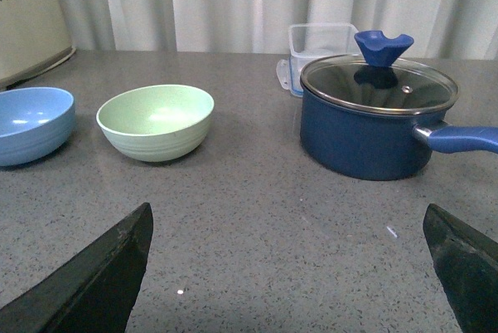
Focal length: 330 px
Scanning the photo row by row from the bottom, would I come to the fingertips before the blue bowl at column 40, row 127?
Yes
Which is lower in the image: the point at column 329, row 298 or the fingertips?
The point at column 329, row 298
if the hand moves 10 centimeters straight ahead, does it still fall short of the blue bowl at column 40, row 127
Yes
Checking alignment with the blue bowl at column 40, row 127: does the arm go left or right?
left
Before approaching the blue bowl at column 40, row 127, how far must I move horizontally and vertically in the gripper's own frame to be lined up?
24.0 centimeters left, then 9.8 centimeters down
